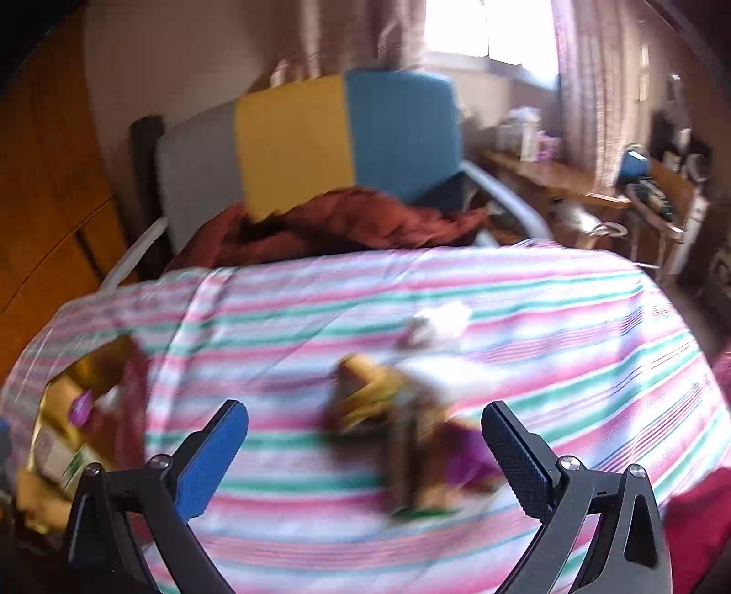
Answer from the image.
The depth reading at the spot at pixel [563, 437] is 21 cm.
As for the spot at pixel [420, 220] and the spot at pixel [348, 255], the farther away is the spot at pixel [420, 220].
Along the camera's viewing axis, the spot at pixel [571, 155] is 91 cm out.
